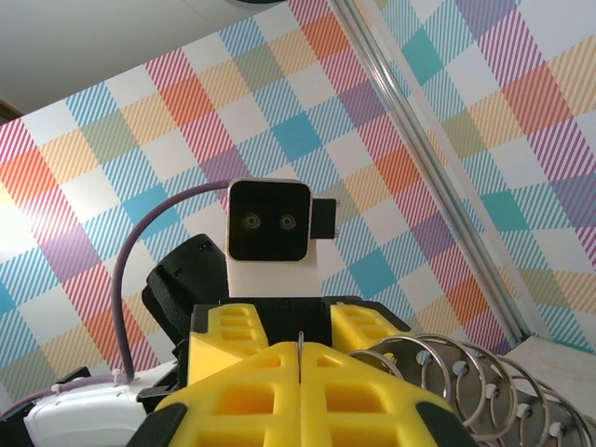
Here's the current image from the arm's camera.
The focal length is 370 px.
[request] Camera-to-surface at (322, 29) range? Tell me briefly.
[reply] Somewhere near 83.4 cm.
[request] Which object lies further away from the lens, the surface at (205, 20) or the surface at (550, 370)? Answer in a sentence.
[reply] The more distant is the surface at (205, 20).
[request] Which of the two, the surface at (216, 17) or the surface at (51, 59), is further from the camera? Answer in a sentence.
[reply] The surface at (216, 17) is further away.
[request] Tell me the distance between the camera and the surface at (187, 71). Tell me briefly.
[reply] Depth: 77.8 cm.
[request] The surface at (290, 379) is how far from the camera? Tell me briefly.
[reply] 7.1 cm.
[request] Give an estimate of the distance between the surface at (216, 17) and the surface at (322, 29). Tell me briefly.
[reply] Roughly 207.9 cm in a straight line.
